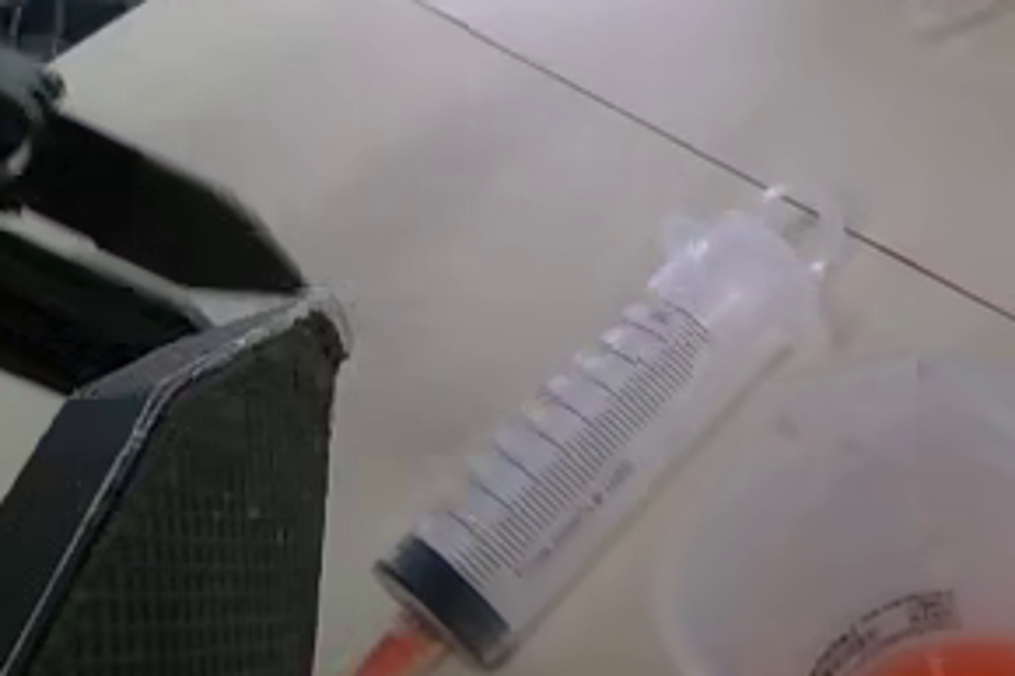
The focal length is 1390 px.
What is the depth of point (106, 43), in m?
0.688
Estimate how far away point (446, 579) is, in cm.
33.4
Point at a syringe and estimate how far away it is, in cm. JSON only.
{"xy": [729, 302], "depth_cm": 39.5}
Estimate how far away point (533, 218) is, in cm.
47.0
